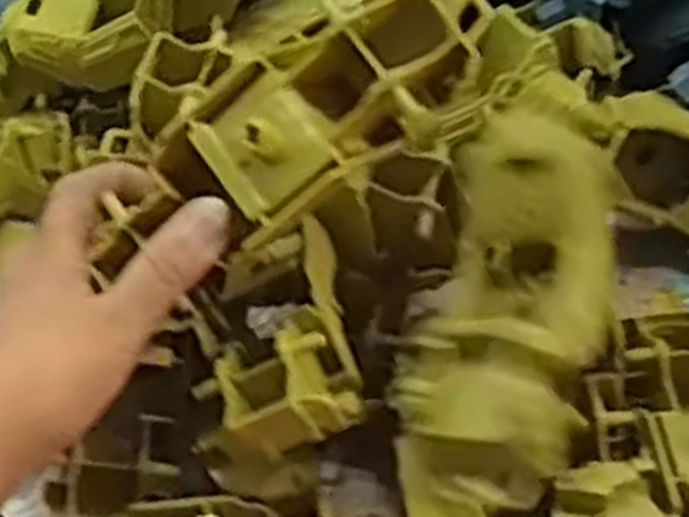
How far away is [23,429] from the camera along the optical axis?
363mm

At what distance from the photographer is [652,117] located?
0.553m

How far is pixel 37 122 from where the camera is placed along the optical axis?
1.889ft

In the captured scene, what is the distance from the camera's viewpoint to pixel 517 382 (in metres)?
0.408

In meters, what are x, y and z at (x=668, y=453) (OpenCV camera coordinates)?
(0.129, 0.079, 0.457)

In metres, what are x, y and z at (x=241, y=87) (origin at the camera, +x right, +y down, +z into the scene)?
(-0.040, -0.064, 0.426)

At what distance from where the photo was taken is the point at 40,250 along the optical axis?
0.437 metres

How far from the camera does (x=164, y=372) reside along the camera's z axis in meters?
0.463

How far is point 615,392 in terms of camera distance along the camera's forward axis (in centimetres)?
49.0

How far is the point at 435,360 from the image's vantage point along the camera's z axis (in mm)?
425

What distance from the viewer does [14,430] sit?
0.360 metres

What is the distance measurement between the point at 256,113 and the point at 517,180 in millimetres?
116

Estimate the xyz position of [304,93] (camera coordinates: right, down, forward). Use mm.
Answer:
(-16, -63, 436)

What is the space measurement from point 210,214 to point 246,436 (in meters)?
0.085
